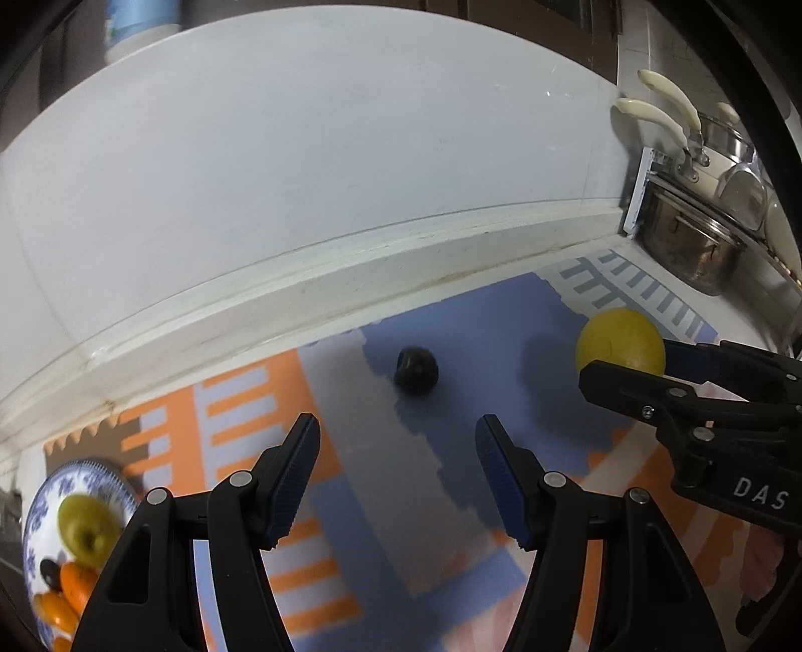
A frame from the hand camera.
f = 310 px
<question>the small dark fruit at pixel (416, 370) broader than 68 millimeters
Write 1 for yes and 0 for no.</question>
<answer>0</answer>
<question>Work out which of the small dark fruit at pixel (416, 370) and the white backsplash ledge at pixel (351, 271) is closer to the camera.</question>
<answer>the small dark fruit</answer>
